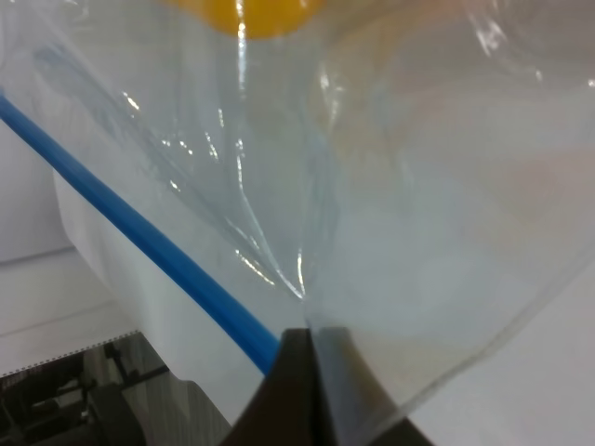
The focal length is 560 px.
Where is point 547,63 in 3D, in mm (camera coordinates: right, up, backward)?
(61, 40, -138)

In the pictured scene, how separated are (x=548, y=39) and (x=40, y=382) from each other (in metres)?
2.990

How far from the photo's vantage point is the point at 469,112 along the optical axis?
0.158 m

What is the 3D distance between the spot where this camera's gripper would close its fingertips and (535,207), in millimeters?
75

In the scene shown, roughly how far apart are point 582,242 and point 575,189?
0.044ft

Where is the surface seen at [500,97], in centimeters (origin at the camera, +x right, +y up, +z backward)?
(5.4, 3.4, -15.0)

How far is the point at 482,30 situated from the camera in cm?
15.0

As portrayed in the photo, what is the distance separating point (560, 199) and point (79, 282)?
1.115 meters

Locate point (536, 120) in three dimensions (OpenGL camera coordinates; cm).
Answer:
(6.1, 2.7, -14.3)

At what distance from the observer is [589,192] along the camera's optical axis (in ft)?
0.446

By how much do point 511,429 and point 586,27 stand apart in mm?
106

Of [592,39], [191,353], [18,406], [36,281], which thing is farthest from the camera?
[18,406]

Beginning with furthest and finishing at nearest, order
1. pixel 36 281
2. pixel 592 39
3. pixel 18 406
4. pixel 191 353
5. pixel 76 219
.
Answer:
pixel 18 406, pixel 36 281, pixel 76 219, pixel 191 353, pixel 592 39

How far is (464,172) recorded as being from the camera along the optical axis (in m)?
0.166

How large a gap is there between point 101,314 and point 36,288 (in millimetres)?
199

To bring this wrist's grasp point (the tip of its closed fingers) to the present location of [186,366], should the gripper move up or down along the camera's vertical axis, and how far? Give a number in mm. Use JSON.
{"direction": "down", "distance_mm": 71}

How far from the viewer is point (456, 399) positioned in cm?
17.4

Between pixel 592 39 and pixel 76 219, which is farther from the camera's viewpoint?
pixel 76 219

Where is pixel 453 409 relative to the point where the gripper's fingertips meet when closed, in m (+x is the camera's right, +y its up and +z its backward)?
(0.044, -0.026, -0.056)

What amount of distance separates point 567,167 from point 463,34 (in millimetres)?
46

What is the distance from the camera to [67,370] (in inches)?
109.48

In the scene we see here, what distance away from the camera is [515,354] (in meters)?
0.152

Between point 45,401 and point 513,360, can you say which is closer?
point 513,360

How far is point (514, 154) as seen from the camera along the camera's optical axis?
0.151 meters

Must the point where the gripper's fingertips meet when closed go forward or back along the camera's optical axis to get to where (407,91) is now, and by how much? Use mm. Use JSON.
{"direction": "forward", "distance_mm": 56}

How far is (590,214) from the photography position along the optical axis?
0.137m

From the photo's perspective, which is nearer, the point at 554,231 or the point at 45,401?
the point at 554,231
